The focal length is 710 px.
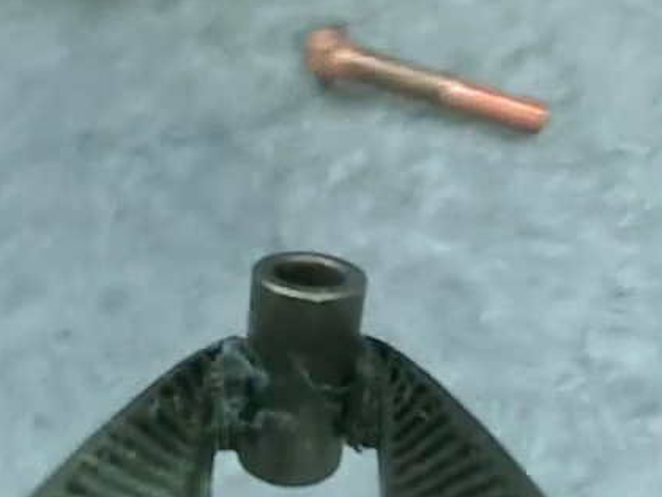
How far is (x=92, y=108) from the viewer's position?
0.246 m

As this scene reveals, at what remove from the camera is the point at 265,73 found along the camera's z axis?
0.231 m

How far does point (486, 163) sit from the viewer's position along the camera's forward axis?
0.703ft

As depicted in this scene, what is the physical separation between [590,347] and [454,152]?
2.76 inches

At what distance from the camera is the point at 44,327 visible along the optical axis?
0.826 feet

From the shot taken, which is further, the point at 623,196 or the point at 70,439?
the point at 70,439

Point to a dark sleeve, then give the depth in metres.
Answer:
[306,355], 0.108 metres

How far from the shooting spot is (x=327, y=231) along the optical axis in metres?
0.227

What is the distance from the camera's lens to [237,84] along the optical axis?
0.233m

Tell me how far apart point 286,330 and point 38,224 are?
175 millimetres

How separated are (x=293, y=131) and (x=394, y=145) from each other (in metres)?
0.033

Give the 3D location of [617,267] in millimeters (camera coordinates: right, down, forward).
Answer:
(83, 5, 206)

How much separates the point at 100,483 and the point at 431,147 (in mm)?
155

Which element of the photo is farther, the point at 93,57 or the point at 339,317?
the point at 93,57

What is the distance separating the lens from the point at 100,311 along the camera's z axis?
247 millimetres

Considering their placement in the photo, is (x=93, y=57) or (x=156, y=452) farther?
(x=93, y=57)

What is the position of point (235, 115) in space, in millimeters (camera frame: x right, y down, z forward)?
(-31, -44, 234)

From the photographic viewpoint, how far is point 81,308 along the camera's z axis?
0.815 feet

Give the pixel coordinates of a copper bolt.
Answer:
[427, 84]
